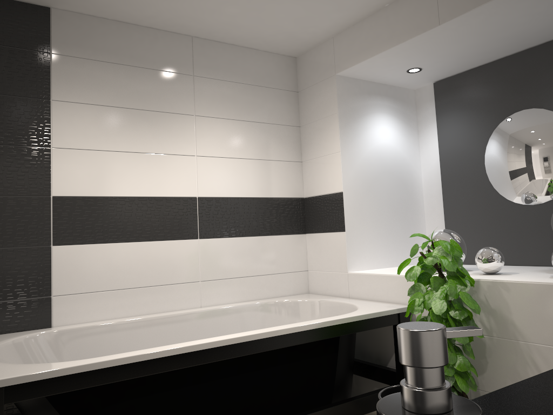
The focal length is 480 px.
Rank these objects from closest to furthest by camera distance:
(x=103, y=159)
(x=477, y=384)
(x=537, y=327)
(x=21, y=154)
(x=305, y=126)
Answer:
1. (x=537, y=327)
2. (x=477, y=384)
3. (x=21, y=154)
4. (x=103, y=159)
5. (x=305, y=126)

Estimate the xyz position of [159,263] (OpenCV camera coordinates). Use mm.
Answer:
(-739, 453, 3024)

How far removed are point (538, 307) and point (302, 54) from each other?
2.45 meters

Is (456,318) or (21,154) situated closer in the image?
(456,318)

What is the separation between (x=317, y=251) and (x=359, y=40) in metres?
1.52

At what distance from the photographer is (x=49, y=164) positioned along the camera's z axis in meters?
2.73

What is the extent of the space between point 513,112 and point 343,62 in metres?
1.17

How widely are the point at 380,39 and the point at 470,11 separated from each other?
64 cm

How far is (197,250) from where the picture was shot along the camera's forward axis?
3.18 m

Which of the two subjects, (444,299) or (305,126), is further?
(305,126)

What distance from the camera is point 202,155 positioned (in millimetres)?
3268

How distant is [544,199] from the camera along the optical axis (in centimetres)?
299

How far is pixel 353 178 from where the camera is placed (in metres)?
3.41

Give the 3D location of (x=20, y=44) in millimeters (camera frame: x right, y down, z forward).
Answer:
(-1450, -834, 2714)

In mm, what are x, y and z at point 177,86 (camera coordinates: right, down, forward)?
(-663, -706, 3220)

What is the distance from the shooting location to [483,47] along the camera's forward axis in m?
3.04

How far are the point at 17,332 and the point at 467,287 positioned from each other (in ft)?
7.63

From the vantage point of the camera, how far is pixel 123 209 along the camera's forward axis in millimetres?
2937

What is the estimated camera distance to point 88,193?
2830mm

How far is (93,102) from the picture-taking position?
9.52 feet

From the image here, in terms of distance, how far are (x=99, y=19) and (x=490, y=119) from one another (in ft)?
8.72

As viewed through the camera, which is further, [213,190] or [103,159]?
[213,190]

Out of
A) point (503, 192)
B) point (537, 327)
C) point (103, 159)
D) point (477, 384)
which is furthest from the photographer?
point (503, 192)
